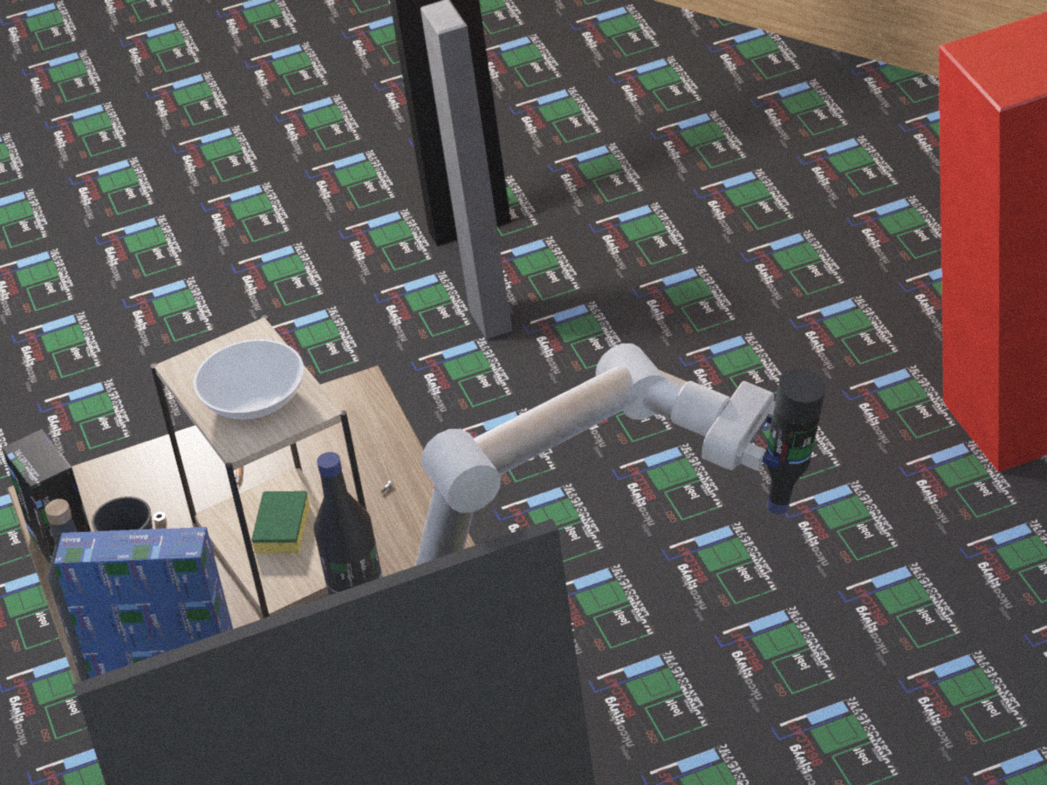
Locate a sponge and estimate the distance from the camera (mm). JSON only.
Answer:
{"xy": [280, 522], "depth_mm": 3804}

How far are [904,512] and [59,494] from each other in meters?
1.794

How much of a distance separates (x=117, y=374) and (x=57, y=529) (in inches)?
79.91

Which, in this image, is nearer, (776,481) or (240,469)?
(776,481)

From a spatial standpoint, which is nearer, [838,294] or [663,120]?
[838,294]

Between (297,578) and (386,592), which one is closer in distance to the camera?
(386,592)

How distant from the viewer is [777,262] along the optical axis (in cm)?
553.8

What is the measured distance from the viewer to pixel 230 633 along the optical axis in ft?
10.455

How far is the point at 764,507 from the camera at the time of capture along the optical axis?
5.013 m

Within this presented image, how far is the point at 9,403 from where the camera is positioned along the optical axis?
5.473 m

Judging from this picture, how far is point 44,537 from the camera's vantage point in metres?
3.794

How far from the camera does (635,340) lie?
5404 mm

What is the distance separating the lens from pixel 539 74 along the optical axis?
6126 millimetres

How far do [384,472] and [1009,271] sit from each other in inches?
52.69

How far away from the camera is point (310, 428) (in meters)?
3.564

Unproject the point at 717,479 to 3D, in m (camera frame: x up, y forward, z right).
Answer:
(-0.161, 5.082, 0.360)

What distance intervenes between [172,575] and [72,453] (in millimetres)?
1960

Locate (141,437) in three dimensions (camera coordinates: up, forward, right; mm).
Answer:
(-88, 5351, -744)

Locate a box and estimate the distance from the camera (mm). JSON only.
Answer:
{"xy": [42, 486], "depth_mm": 3729}
